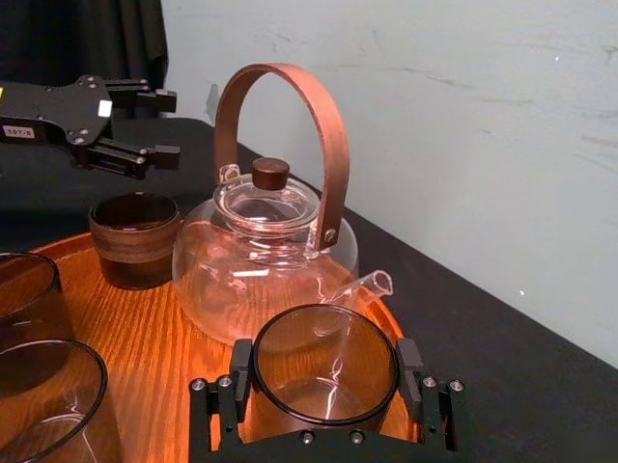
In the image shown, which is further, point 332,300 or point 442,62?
point 442,62

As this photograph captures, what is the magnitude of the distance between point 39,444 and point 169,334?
0.099 m

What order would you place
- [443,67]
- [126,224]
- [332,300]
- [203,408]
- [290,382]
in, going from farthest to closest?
[443,67], [126,224], [332,300], [290,382], [203,408]

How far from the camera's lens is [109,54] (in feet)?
2.821

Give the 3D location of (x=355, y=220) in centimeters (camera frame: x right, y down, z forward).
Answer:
(5.8, -2.2, 49.5)

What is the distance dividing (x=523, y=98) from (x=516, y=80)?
0.017 meters

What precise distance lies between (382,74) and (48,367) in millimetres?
410

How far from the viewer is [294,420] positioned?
153mm

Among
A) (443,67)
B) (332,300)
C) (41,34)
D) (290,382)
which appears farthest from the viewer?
(41,34)

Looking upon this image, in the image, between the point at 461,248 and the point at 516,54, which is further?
the point at 461,248

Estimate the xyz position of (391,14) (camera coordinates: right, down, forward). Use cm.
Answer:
(8.7, -24.0, 40.6)

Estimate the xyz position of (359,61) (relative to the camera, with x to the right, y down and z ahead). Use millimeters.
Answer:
(58, -212, 455)

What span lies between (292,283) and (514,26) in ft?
0.935

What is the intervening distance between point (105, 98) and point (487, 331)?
384mm

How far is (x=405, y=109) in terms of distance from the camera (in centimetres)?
42.1

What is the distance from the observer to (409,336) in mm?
317

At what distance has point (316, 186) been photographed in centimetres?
57.2

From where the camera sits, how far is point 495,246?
1.233ft

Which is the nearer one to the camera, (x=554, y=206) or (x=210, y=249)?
(x=210, y=249)

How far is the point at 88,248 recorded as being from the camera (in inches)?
14.31

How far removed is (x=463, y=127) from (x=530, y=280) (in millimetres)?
160

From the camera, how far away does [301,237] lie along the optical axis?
260 mm

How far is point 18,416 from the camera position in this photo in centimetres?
20.5
